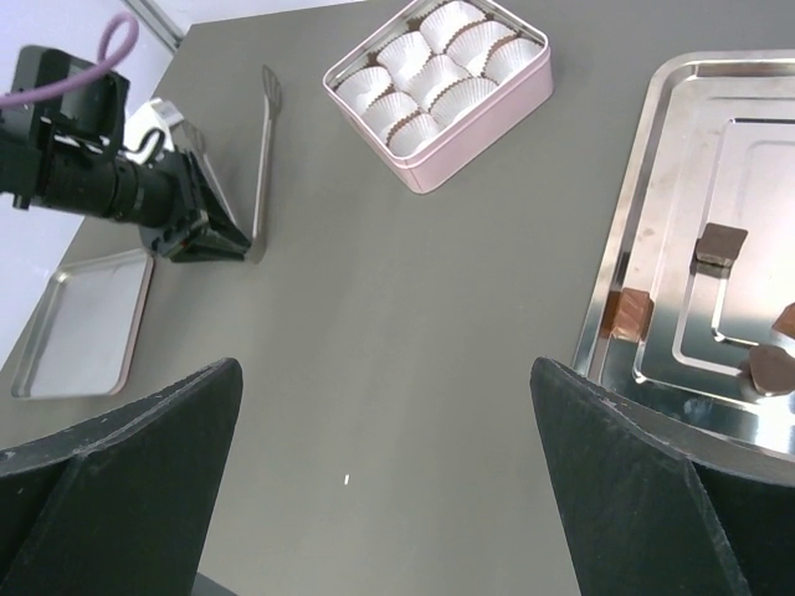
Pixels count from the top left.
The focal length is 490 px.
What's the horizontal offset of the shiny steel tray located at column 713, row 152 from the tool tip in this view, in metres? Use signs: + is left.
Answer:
-0.269
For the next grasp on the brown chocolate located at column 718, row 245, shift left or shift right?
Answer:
right
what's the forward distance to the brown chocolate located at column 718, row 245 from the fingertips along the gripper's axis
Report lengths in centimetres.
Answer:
18.2
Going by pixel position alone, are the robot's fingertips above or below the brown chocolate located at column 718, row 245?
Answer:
below
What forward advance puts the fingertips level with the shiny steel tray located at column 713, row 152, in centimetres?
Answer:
27.4
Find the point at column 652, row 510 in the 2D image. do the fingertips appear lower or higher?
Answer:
higher
